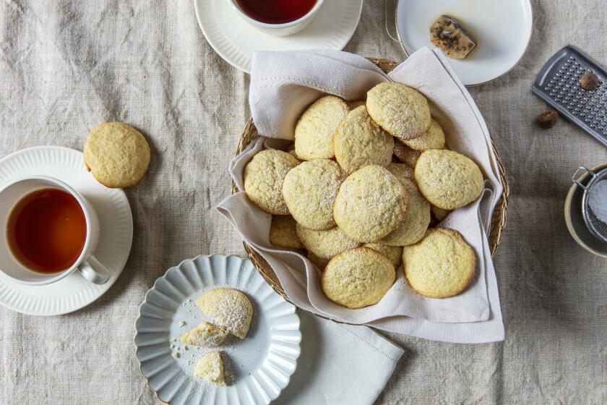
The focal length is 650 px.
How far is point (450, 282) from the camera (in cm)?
57.1
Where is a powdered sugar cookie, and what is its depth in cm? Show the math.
Pixel: (358, 278)
Edge pixels: (322, 287), (394, 268)
Apparent span = √((394 - 322)² + (287 - 268)²) = 74 px
Real span ≈ 6.6 cm
Depth = focal length × real span / apparent span = 650 × 6.6 / 74 = 58.0 cm
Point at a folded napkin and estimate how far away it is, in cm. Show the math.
Pixel: (462, 135)
Edge pixels: (291, 53), (475, 341)
Apparent span = √((475 - 291)² + (341 - 53)²) = 342 px
Real span ≈ 30.6 cm
Depth = focal length × real span / apparent span = 650 × 30.6 / 342 = 58.2 cm
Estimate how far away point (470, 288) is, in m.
0.576
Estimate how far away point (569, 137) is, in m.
0.672
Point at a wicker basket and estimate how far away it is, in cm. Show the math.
Pixel: (496, 216)
Edge pixels: (232, 192), (509, 190)
Apparent span = √((509 - 232)² + (192 - 190)²) = 277 px
Real span ≈ 25.4 cm
Depth = focal length × real span / apparent span = 650 × 25.4 / 277 = 59.6 cm
